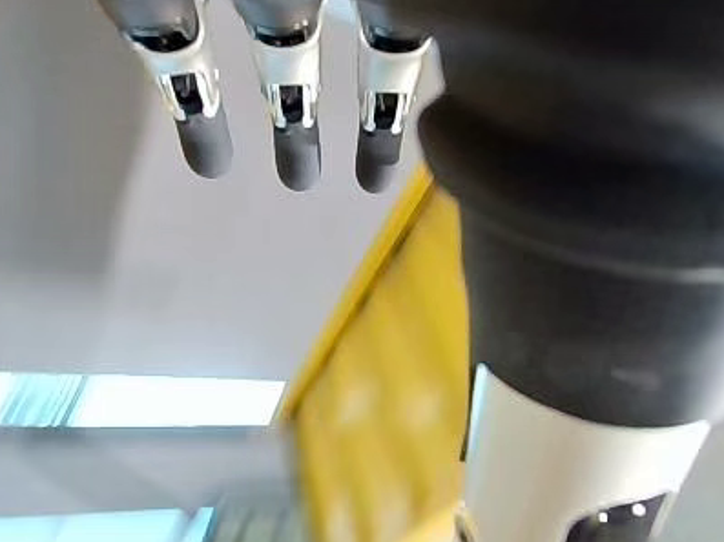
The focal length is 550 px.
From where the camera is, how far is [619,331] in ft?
0.22

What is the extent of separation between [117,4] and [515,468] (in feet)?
0.32

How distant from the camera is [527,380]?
0.08 metres

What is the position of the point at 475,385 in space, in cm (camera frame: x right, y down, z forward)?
(1.9, 1.9, 8.9)

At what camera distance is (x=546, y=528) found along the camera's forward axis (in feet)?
0.30

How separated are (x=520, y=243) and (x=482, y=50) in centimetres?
2.2

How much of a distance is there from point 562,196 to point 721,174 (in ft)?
0.05

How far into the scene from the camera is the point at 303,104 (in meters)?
0.19

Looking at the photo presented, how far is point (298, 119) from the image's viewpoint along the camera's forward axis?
0.647ft

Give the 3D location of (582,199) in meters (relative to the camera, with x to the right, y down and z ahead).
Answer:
(0.024, -0.007, 0.060)

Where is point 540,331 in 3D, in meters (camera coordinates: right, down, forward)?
(0.024, 0.008, 0.072)

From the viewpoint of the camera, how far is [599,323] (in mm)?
68

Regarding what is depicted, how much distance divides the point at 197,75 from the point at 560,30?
10.3 cm

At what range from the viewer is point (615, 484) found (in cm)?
8.2

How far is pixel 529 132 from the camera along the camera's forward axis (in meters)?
0.06

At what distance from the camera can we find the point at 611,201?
0.06 meters
